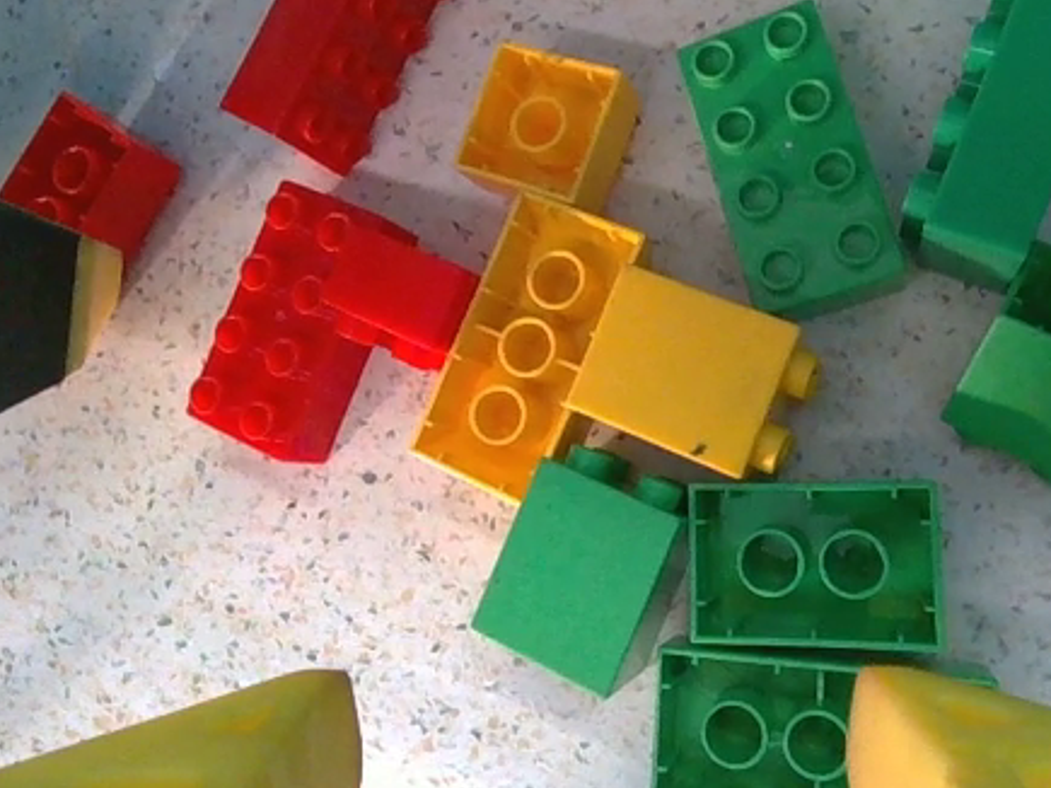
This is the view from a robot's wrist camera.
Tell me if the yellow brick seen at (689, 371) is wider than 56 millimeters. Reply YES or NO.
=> NO.
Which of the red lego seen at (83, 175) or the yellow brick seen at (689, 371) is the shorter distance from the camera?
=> yellow brick
